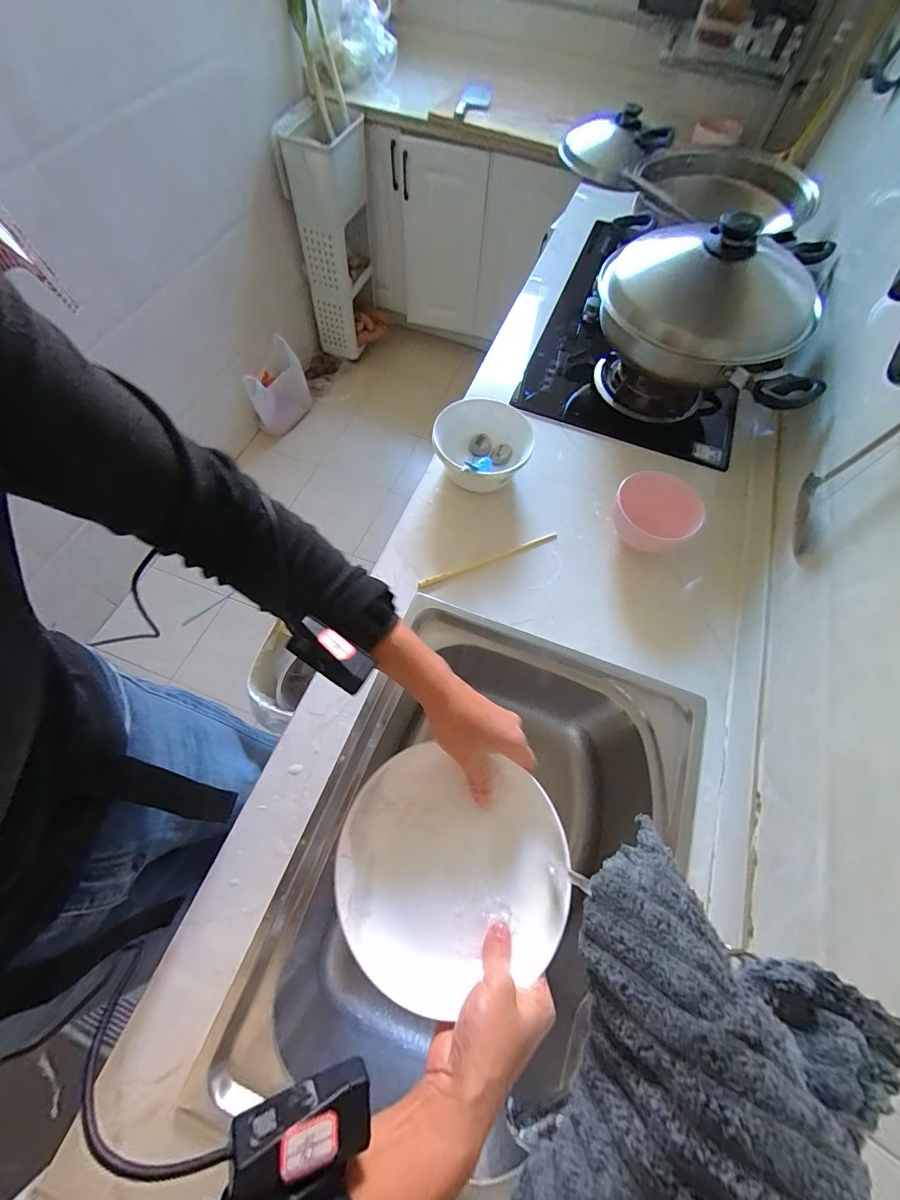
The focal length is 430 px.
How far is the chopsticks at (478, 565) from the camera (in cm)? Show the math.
Edges: (416, 587), (557, 536)
Real size ≈ 23.3 cm
Size in pixels = √((557 - 416)² + (587 - 536)²) = 150 px
Depth = focal length · real size / size in pixels = 430 · 23.3 / 150 = 66.8 cm
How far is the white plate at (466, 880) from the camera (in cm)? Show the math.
Edges: (433, 742), (434, 1022)
Real size ≈ 25.0 cm
Size in pixels = √((434 - 433)² + (1022 - 742)²) = 280 px
Depth = focal length · real size / size in pixels = 430 · 25.0 / 280 = 38.4 cm
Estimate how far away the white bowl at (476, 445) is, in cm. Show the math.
Edges: (431, 443), (533, 443)
Real size ≈ 16.8 cm
Size in pixels = 533 - 431 = 102 px
Depth = focal length · real size / size in pixels = 430 · 16.8 / 102 = 70.8 cm
